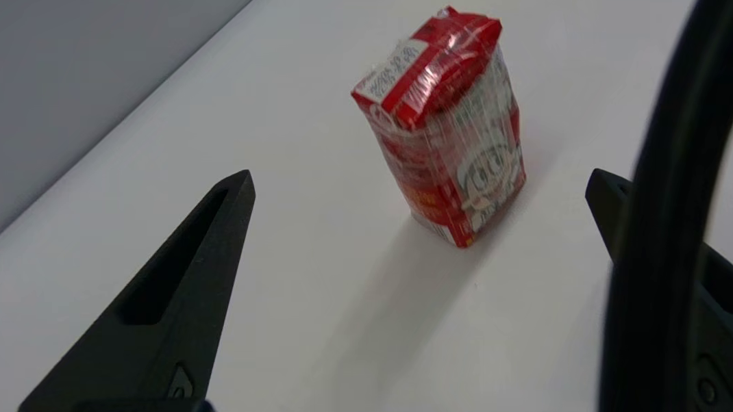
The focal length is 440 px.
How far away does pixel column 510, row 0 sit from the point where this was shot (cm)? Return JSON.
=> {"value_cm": 27.3}
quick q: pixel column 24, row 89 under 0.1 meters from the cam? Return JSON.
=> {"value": false}
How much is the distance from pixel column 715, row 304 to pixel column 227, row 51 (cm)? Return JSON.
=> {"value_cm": 35.7}
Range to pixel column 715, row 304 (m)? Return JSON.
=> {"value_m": 0.072}
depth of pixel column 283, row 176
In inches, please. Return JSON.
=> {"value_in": 10.3}
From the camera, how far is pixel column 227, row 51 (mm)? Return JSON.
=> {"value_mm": 354}
